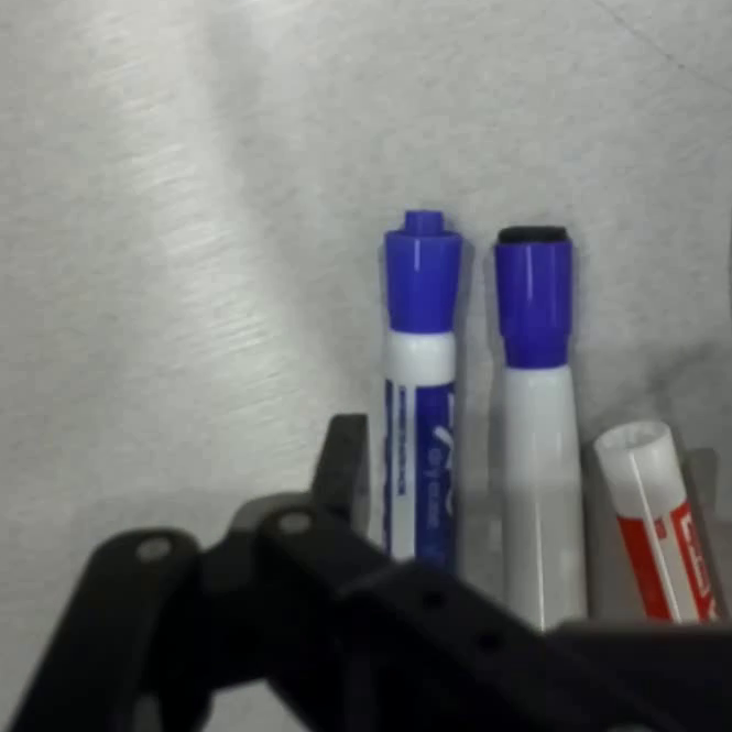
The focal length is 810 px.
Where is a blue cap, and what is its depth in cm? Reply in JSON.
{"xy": [419, 246], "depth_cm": 18.3}
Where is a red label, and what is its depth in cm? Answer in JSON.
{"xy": [630, 526], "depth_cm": 19.7}
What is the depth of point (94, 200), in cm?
20.0
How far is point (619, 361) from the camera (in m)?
0.20
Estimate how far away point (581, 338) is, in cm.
20.2
